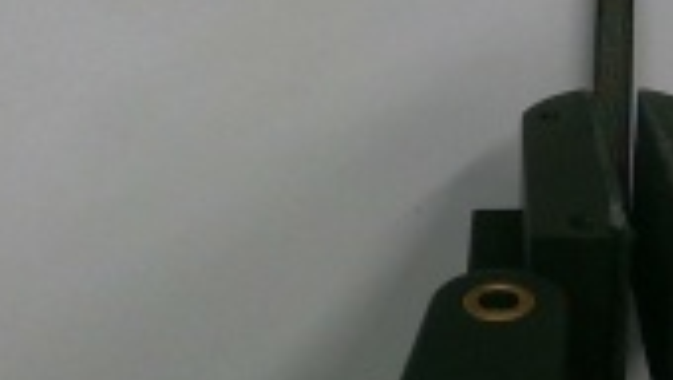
Please verify whether the lens is less than 7.4 cm from the point at x=96, y=203.
Nope.
Please compute the straight-line distance between the point at x=449, y=37 and the point at x=96, y=203.
5.1 cm.
What distance separates the point at x=647, y=37 from the camera?
11.7 cm.
